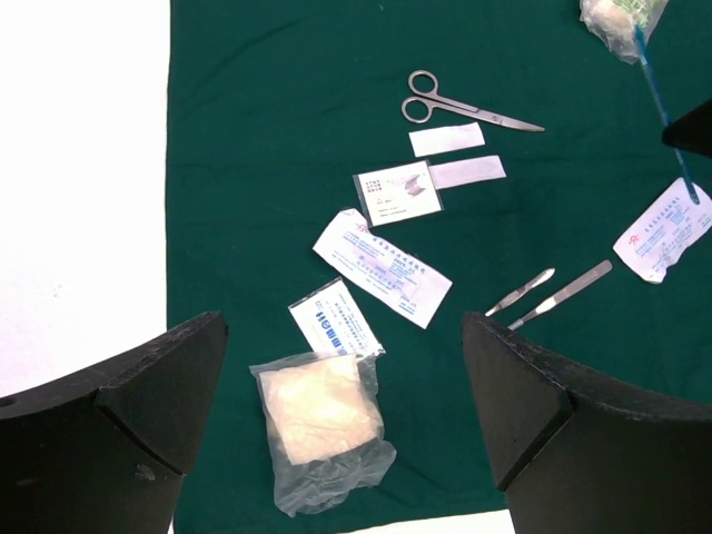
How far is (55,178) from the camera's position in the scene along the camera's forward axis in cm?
33.8

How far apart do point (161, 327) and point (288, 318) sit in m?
0.094

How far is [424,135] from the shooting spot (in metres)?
0.371

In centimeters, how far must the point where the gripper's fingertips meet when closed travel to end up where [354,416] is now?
17.2

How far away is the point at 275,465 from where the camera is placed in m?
0.301

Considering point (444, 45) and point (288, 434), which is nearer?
point (288, 434)

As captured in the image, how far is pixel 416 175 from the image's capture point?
0.362 m

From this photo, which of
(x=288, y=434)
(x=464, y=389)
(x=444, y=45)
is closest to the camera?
(x=288, y=434)

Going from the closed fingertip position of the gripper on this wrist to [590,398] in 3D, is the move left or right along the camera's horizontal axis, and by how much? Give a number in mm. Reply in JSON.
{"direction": "right", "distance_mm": 45}

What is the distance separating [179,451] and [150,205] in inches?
10.82

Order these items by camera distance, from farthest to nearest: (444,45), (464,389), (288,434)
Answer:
(444,45), (464,389), (288,434)

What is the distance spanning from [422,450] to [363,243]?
0.538 ft

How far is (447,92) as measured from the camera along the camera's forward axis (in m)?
0.384

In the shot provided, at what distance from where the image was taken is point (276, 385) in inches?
12.05

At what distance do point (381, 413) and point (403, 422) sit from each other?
1.9cm

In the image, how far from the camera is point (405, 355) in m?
0.335

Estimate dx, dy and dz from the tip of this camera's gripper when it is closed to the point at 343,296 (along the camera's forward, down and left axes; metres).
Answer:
(0.187, 0.002, 0.007)

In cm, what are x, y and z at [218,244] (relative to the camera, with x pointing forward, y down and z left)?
(33.6, -2.2, 10.9)

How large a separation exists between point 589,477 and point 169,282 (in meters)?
0.318

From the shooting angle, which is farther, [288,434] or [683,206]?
[683,206]

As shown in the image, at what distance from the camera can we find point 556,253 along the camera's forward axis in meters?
0.368

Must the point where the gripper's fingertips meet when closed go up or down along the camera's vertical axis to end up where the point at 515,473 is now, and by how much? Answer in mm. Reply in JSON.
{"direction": "down", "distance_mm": 31}

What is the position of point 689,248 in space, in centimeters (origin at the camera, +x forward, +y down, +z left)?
(38.8, -2.2, -29.8)

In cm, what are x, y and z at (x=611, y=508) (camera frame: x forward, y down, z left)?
(6.7, 3.7, -3.9)

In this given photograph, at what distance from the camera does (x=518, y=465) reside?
0.326 ft

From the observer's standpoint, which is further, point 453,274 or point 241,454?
point 453,274

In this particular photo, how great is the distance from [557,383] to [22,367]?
0.363 metres
